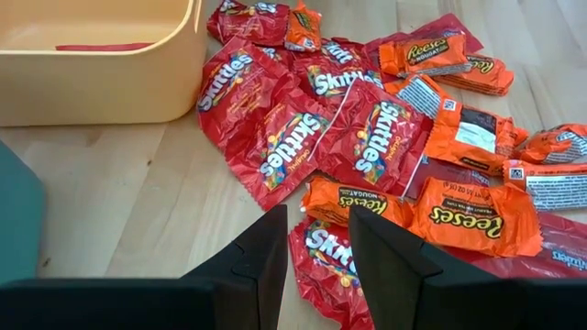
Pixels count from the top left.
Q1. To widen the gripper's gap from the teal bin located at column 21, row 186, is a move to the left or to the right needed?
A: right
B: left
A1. A

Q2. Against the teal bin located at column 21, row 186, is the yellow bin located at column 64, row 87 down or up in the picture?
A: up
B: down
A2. A

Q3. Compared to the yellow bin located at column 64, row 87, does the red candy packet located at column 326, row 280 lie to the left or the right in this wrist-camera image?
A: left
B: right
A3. B

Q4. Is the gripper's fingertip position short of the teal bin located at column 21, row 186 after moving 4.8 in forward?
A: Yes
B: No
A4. B

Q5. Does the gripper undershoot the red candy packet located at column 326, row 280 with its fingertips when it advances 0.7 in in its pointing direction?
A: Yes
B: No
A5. A

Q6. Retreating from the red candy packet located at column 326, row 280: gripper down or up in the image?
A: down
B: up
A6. B

